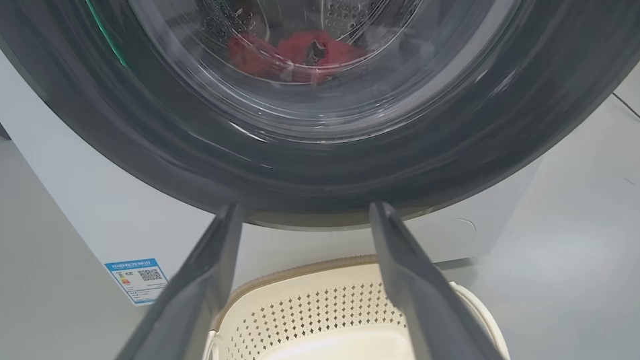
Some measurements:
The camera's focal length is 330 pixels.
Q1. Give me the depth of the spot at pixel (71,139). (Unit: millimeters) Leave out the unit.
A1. 270

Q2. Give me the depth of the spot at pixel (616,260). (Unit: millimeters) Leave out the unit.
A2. 562

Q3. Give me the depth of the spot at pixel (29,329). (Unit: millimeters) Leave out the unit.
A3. 438

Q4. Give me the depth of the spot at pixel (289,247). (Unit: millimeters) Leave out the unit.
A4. 420

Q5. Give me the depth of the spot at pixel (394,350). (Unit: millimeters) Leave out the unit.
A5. 432

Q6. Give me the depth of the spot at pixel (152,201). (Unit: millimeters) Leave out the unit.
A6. 334

